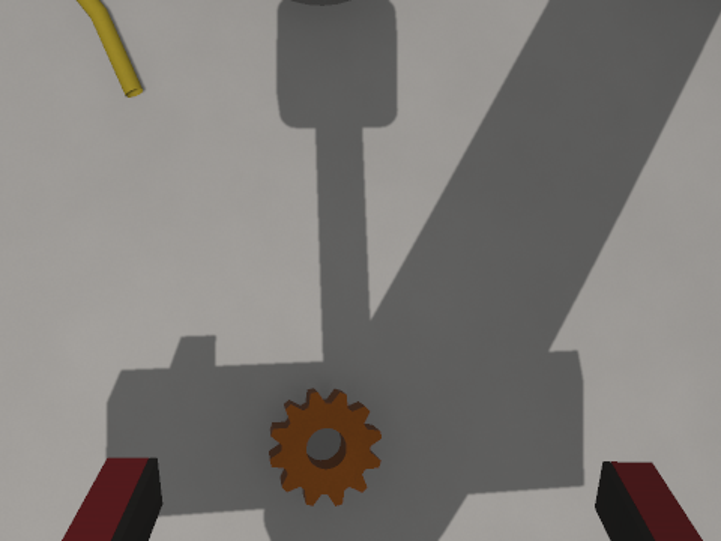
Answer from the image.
Prompt: How much farther away does the spot at [667, 365] sit than the gear at [335, 466] (centimetres)?
Response: 3.6 cm

Prompt: How far would I have to move to get from the spot at [616, 149] to the gear at [335, 466] in a straight line (centimetres)?
Response: 15.2 cm

Prompt: How distant is the spot at [625, 187] from the spot at [425, 148] (centimetres)?
Response: 7.6 cm

Prompt: How far does the spot at [616, 149] lie from the point of view of this shot (centimetres)?
Response: 24.8 cm

Prompt: Let me know the depth of the spot at [625, 187]. [centimetres]
Response: 24.7 cm

Prompt: Find the distance between the spot at [382, 401] and the camera. [centimetres]
Response: 22.6 cm

Prompt: Where along the depth axis is the spot at [425, 148], counting from the camera (centimetres)?
Response: 23.6 cm

Prompt: Distance of the spot at [38, 47] from the lens (centimetres)?
Response: 21.9 cm

